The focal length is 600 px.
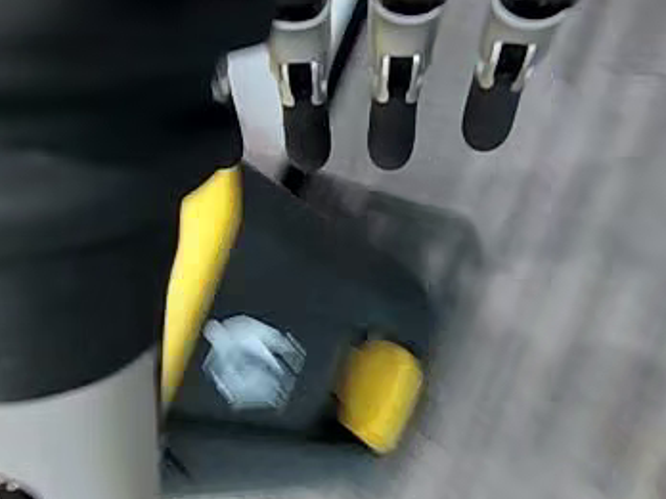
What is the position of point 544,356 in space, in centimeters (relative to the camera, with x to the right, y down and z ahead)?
(22.4, 11.4, 65.7)

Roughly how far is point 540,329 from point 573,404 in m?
0.08

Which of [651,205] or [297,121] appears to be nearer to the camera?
[297,121]

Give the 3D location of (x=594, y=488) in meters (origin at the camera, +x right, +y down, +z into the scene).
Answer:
(0.252, 0.232, 0.599)

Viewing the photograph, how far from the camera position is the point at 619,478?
1.942 feet

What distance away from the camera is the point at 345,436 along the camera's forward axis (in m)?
0.72

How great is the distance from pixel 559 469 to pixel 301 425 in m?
0.26

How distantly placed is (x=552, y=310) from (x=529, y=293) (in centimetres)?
3.1

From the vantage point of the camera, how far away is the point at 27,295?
0.164ft

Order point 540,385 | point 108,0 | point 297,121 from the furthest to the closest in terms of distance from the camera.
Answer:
1. point 540,385
2. point 297,121
3. point 108,0

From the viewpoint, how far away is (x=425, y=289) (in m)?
0.75

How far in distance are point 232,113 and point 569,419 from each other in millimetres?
637

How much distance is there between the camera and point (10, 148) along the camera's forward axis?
0.149ft

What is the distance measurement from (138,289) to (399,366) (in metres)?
0.67

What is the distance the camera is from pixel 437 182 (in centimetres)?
78.4

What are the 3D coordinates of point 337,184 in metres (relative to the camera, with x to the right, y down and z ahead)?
(0.007, -0.094, 0.872)

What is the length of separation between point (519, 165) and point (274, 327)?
0.38 metres

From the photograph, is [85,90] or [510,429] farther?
[510,429]

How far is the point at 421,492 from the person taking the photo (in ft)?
2.22

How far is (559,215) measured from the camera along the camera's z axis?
69.2cm

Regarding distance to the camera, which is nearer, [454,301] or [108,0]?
[108,0]

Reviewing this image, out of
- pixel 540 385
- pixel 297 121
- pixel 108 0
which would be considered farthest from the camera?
pixel 540 385

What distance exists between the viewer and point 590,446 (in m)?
0.61
